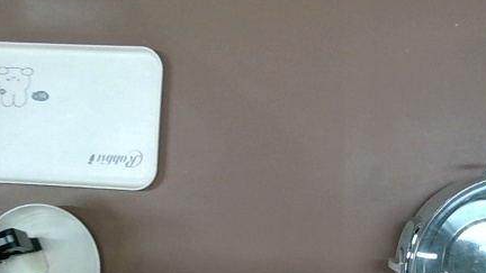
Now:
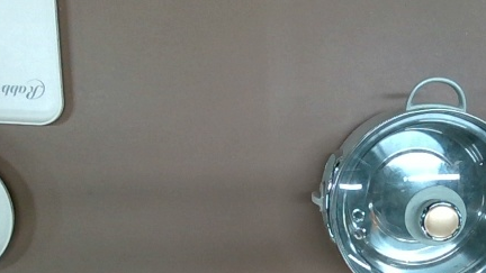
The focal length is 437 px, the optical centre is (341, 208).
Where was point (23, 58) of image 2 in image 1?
[127, 132]
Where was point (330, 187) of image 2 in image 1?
[409, 252]
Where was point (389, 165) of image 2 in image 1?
[464, 235]
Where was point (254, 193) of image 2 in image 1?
[327, 260]
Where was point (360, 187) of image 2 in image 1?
[435, 255]
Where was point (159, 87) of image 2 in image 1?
[243, 157]
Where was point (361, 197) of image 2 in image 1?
[437, 265]
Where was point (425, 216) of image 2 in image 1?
out of view
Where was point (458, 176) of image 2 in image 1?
out of view
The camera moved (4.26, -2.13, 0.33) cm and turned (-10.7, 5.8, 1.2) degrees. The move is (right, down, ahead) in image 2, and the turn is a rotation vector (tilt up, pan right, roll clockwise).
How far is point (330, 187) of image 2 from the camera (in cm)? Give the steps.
Same point in image 1: (409, 252)
Lens distortion: small
With the camera's turn undone = (409, 252) rotated by (10.7, -5.8, -1.2) degrees = (364, 169)
Parallax in x = 364 - 330 = 34 px
Pixels from centre = 364 - 341 = 23 px
Depth = (focal length * move right - pixels from centre * move ahead) / parallax = (437 * 4.26 - 23 * 0.33) / 34 = (1861.62 - 7.59) / 34 = 1854.03 / 34 = 54.5 cm
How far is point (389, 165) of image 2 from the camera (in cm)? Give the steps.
Same point in image 1: (464, 235)
Lens distortion: small
With the camera's turn undone = (464, 235) rotated by (10.7, -5.8, -1.2) degrees = (418, 151)
Parallax in x = 418 - 389 = 29 px
Pixels from centre = 418 - 341 = 77 px
Depth = (focal length * move right - pixels from centre * move ahead) / parallax = (437 * 4.26 - 77 * 0.33) / 29 = (1861.62 - 25.41) / 29 = 1836.21 / 29 = 63.3 cm
